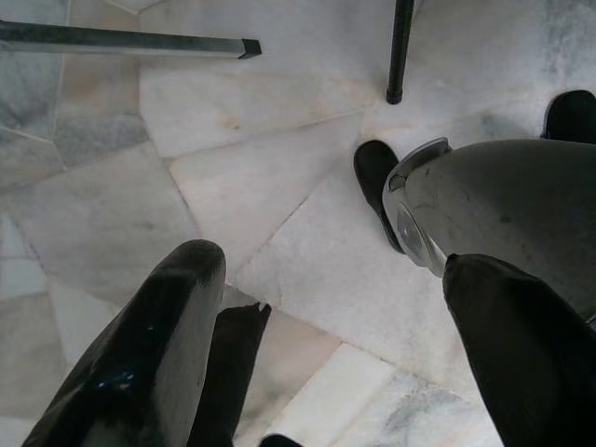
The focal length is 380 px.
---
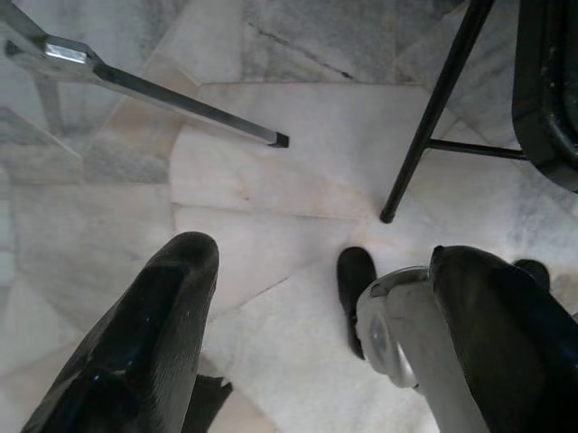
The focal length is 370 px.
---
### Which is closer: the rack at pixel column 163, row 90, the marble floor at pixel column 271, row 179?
the rack

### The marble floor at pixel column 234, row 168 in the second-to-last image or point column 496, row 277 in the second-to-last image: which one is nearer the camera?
point column 496, row 277 in the second-to-last image

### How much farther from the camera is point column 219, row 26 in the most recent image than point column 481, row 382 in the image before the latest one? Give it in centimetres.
61.2 centimeters

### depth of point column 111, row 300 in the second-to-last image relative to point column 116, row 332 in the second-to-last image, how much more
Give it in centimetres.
approx. 65.4 centimeters

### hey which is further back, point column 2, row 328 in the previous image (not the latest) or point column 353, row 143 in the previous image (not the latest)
point column 2, row 328 in the previous image (not the latest)

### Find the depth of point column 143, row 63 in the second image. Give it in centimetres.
approx. 70.5 centimeters

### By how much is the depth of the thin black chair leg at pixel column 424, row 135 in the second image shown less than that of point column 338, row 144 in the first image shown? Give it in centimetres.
12.9 centimeters

